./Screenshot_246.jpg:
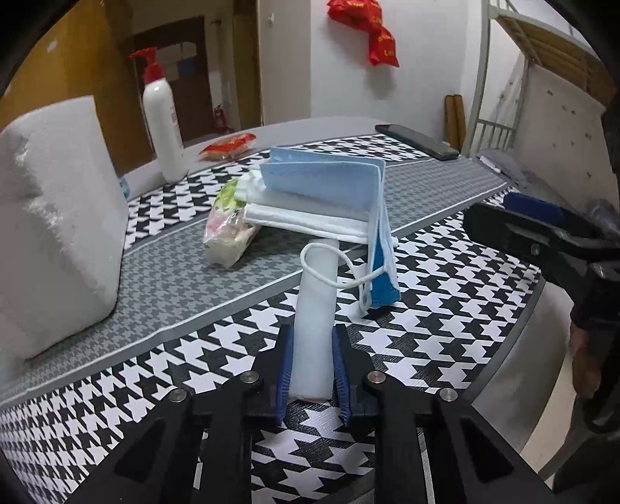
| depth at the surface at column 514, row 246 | 0.071 metres. |
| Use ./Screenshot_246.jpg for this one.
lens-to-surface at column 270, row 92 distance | 1.416 metres. |
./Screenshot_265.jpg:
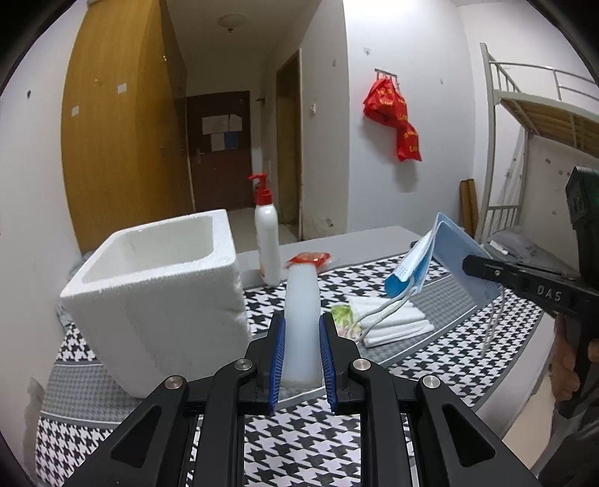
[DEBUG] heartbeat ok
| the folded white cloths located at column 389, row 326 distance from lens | 0.304 metres. |
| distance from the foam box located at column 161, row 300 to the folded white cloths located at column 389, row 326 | 0.286 metres. |
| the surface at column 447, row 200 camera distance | 1.781 metres. |
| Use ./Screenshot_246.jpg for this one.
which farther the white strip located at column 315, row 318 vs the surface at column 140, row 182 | The surface at column 140, row 182. |
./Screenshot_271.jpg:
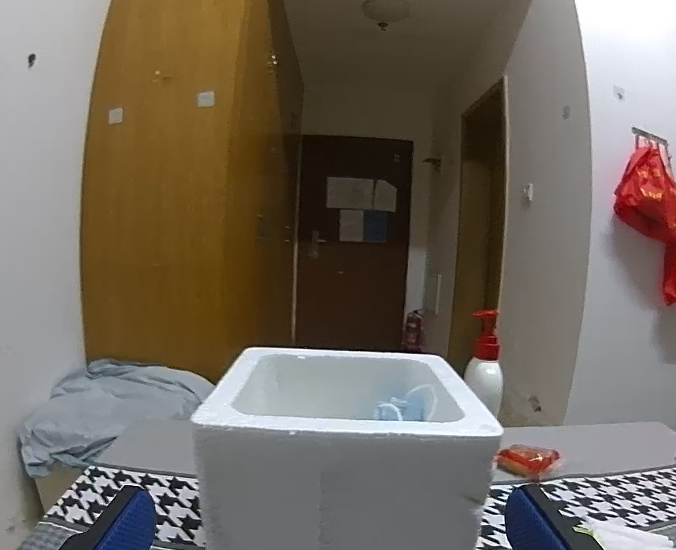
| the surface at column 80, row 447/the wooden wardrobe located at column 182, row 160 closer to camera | The surface at column 80, row 447. |
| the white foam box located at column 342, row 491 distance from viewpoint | 0.211 metres. |
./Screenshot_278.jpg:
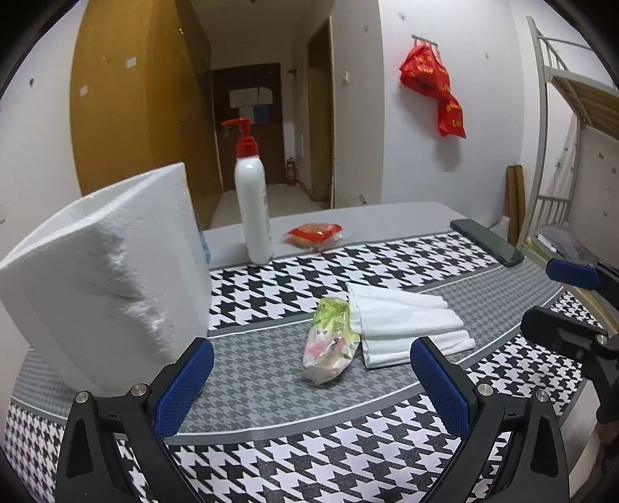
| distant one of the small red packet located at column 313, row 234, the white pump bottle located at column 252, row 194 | The small red packet. |
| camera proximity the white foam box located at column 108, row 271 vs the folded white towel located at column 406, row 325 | The white foam box. |
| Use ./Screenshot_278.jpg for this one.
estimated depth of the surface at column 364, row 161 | 1.417 metres. |
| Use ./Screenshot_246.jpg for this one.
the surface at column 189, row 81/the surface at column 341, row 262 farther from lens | The surface at column 189, row 81. |
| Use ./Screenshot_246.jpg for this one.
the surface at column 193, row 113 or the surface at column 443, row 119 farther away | The surface at column 193, row 113. |
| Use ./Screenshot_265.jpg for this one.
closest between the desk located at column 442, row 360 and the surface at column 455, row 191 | The desk located at column 442, row 360. |
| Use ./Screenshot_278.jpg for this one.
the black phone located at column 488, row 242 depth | 0.344 metres. |
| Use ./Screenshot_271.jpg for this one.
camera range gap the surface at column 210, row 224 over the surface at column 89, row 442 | 0.467 metres. |
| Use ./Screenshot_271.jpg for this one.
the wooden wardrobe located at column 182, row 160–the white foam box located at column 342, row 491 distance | 1.405 metres. |
